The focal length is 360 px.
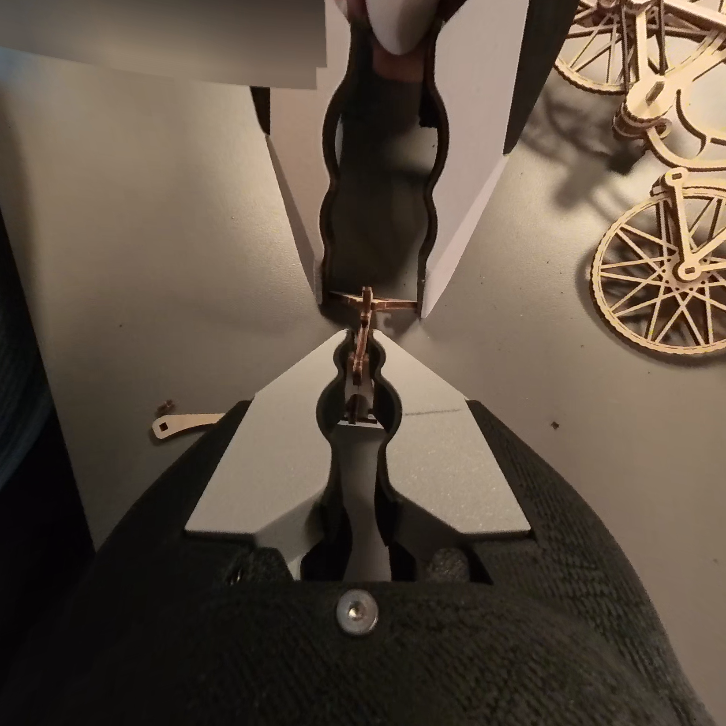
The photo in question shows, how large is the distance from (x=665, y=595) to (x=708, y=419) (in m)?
0.069

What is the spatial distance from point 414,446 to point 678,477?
128mm

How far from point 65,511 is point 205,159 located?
0.725 ft

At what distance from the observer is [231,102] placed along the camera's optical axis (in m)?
0.185

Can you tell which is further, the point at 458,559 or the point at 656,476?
the point at 656,476

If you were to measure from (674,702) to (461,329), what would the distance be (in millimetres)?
124

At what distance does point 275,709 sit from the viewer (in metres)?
0.041

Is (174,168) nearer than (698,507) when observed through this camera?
No

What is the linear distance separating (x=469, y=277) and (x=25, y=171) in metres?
0.231

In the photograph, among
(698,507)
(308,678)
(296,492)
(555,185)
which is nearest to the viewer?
(308,678)

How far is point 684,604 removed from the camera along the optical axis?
0.428ft

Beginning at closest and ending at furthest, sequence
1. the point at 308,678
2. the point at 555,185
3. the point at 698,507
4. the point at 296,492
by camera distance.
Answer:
the point at 308,678
the point at 296,492
the point at 698,507
the point at 555,185

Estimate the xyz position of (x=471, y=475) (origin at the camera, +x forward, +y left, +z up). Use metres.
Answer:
(0.075, -0.023, -0.024)

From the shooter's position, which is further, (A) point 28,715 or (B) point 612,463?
(B) point 612,463

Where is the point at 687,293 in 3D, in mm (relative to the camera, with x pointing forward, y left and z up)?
(143, -130, 28)

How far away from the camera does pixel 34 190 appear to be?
18.0 cm

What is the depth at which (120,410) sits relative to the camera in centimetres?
15.5

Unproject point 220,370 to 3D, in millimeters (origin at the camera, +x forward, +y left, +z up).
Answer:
(157, 63, -4)

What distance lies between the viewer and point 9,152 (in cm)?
18.5

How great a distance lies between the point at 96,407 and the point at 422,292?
150 millimetres

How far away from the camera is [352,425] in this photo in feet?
0.484

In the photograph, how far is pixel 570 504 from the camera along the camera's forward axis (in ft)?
0.227

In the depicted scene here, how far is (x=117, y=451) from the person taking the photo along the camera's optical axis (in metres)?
0.152
